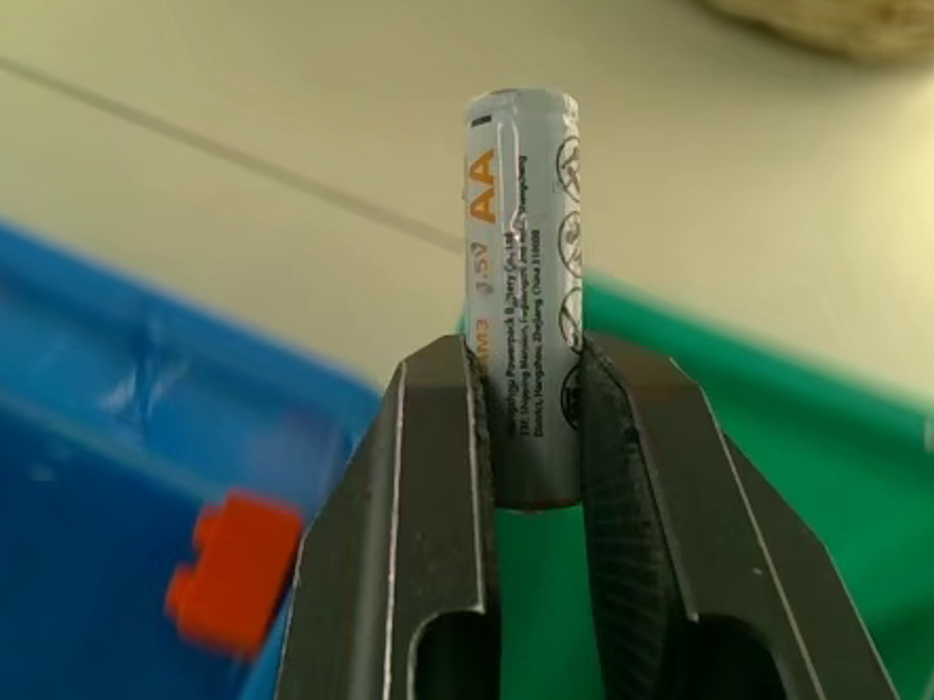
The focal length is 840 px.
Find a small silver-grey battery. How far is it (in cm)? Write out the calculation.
Pixel: (523, 300)
Edges: (523, 89), (523, 507)
Size in pixels = 507 - 89 = 418 px
Physical size ≈ 4.6 cm
Depth = focal length · physical size / size in pixels = 840 · 4.6 / 418 = 9.2 cm
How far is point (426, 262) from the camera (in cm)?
25.7
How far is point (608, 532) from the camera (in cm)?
7.4
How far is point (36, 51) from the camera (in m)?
0.29
